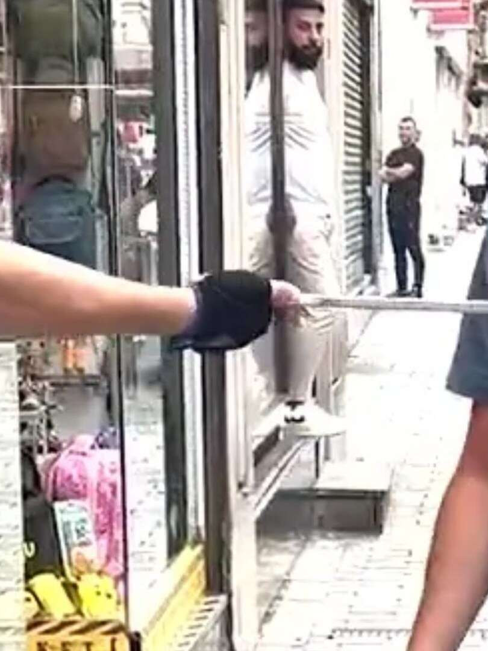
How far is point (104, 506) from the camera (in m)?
4.816
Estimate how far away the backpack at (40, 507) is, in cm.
458.2
